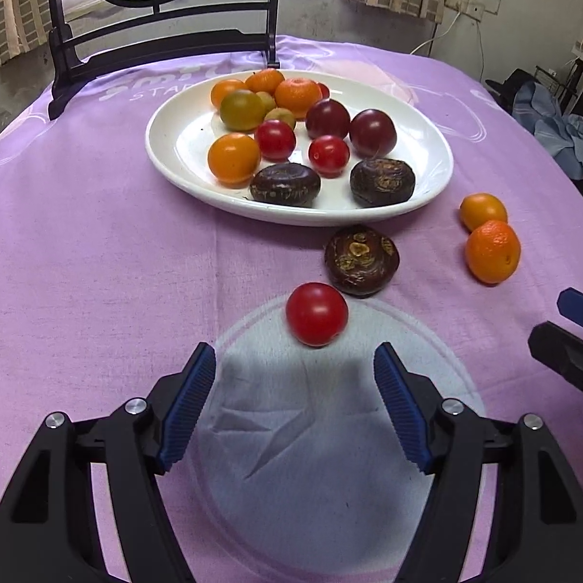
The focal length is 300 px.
direction to move the white plate at (182, 130) to reach the red cherry tomato at (315, 310), left or right: right
The brown wrinkled fruit at (361, 258) is placed, relative to the yellow-orange tomato at (235, 154), to the right in this shot.
Distance to the camera of the brown wrinkled fruit at (361, 258), compared with the white plate at (182, 130): closer.
the depth move for the white plate at (182, 130) to reach the red cherry tomato at (315, 310), relative to the camera, is closer
Vertical direction of the yellow-orange tomato at (235, 154) from the red cherry tomato at (315, 310) in the frame: up
Toward the brown wrinkled fruit at (361, 258), the white plate at (182, 130) must move in the image in this vertical direction: down.
